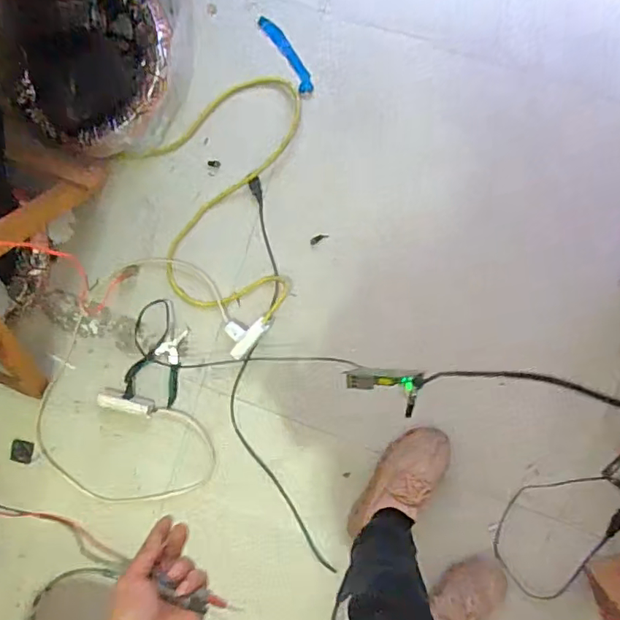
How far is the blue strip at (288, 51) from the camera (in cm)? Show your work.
Opposite edges: (262, 16), (311, 94)
Actual span ≈ 18.3 cm
Span in pixels = sqrt((311 - 262)^2 + (94 - 16)^2) = 92 px
Focal length ≈ 520 px
Distance = focal length * actual span / span in pixels = 520 * 18.3 / 92 = 103.4 cm
